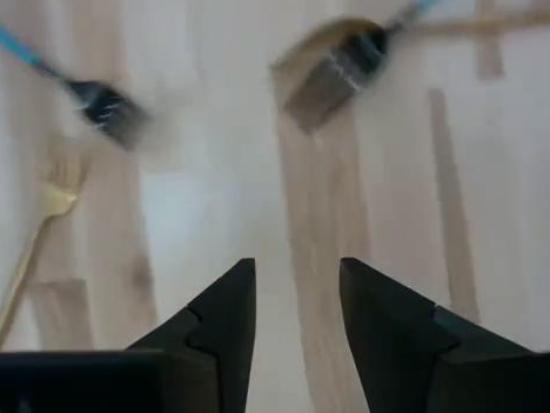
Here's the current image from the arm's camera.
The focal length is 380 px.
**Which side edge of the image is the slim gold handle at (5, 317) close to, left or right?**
left

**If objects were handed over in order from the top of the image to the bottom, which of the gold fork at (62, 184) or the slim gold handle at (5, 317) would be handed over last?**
the slim gold handle

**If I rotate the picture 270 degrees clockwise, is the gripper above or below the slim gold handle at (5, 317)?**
above

